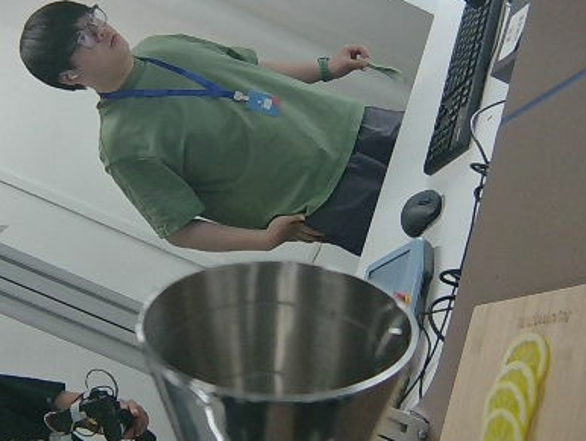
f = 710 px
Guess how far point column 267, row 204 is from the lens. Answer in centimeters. 178.8cm
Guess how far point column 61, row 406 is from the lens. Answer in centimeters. 166.2cm
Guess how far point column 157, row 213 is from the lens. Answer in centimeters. 173.5cm
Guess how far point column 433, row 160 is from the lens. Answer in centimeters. 132.0cm
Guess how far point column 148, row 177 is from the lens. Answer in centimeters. 171.7cm
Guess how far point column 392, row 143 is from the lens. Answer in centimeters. 180.8cm
